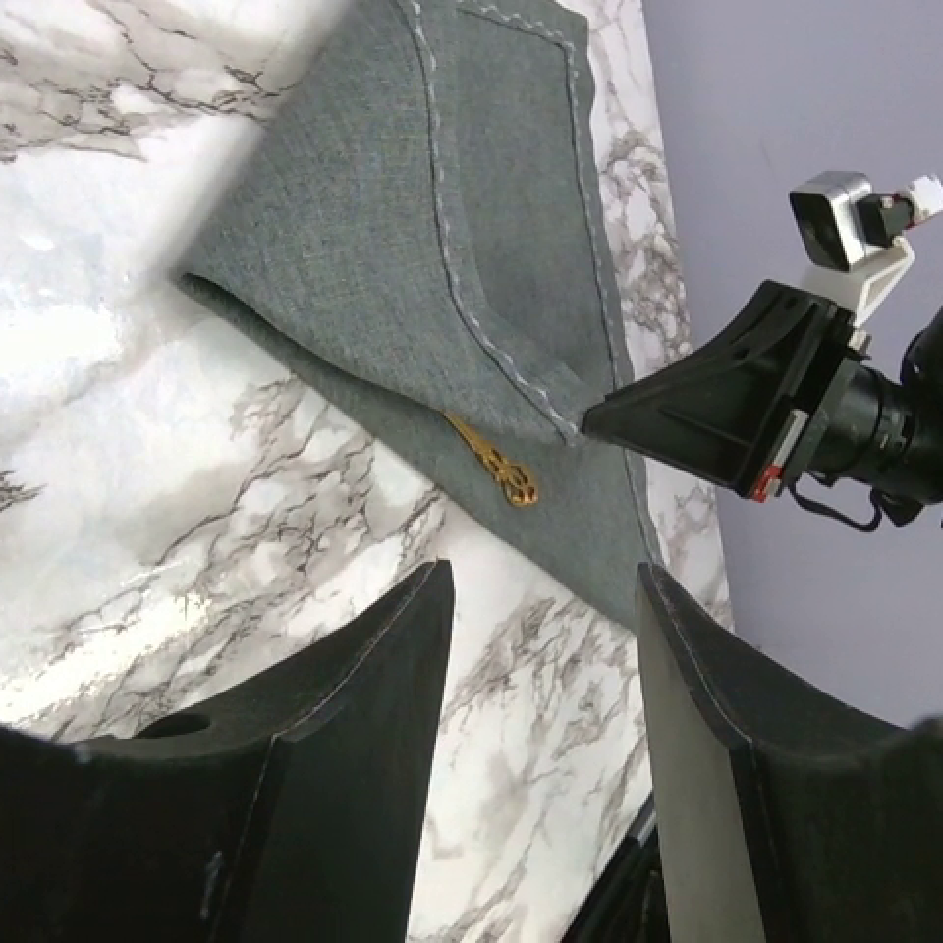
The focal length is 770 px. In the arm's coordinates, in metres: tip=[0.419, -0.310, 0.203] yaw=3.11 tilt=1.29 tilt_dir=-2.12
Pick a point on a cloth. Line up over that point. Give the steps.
Cloth: pixel (405, 240)
Where the gripper would land: (60, 574)
Gap right in the image ≈ 0.113 m
Gap up in the image ≈ 0.144 m
Image right, in the arm's axes = (cos(yaw), sin(yaw)) = (cos(3.11), sin(3.11)) = (-1.000, 0.032)
Image up, in the arm's axes = (-sin(yaw), cos(yaw)) = (-0.032, -1.000)
Move = gap right × image right + gap up × image up = 0.113 × (-1.000, 0.032) + 0.144 × (-0.032, -1.000) = (-0.118, -0.140) m
Goal = tip + move = (0.419, -0.310) + (-0.118, -0.140) = (0.301, -0.450) m
Distance to move = √((-0.118)² + (-0.140)²) = 0.183 m
Lined up before the move (within 0.02 m)? 0.183 ≥ 0.02, so no
